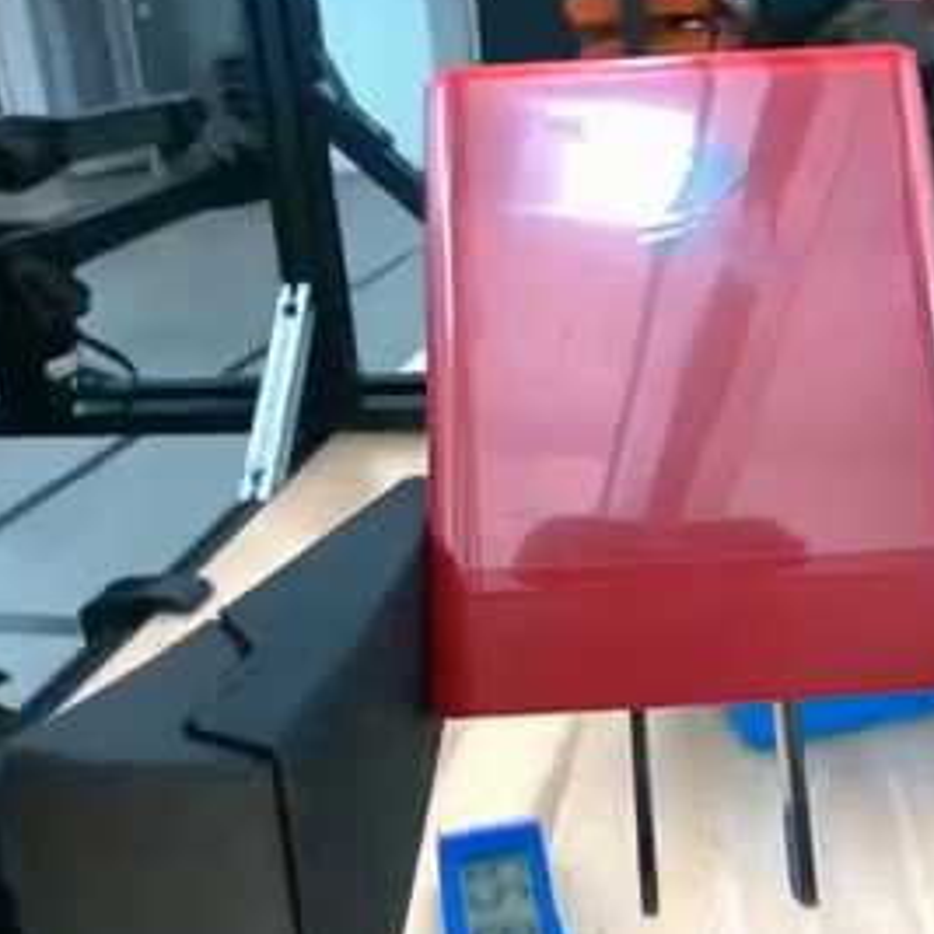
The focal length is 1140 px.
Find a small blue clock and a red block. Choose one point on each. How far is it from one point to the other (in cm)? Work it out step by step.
Small blue clock: pixel (498, 904), depth ≈ 34.5 cm
Red block: pixel (708, 484), depth ≈ 9.0 cm
Offset in the image plane ≈ 16.7 cm
Depth offset = 34.5 − 9.0 = 25.5 cm
Straight-line distance = √(offset in the image plane² + depth offset²) = √(16.7² + 25.5²) = 30.5 cm
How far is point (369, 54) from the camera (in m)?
4.278
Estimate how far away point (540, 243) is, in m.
0.096
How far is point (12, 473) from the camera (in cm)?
304.9
